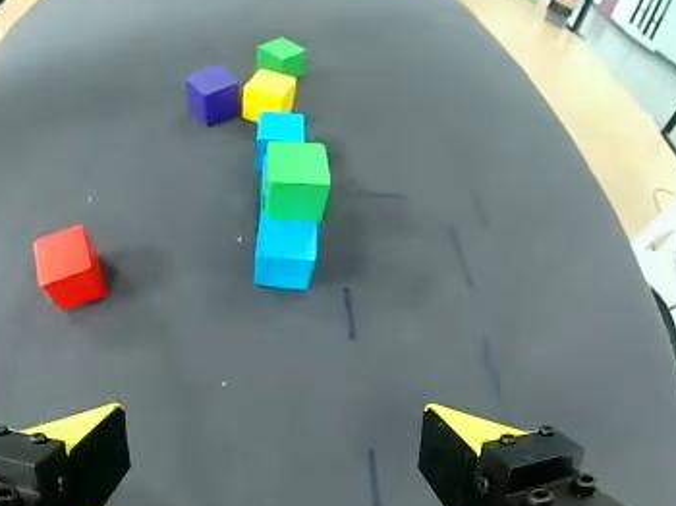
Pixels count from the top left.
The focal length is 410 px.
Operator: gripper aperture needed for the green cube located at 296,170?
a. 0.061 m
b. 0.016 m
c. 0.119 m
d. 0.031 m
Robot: d.
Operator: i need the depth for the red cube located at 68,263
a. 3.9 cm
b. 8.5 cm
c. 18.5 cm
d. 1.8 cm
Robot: c.
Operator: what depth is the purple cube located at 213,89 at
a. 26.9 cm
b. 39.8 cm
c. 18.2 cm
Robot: a.
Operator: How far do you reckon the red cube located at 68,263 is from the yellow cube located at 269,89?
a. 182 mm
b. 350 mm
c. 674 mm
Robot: a.
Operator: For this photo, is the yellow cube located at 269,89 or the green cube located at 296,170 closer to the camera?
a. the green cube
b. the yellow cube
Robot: a.
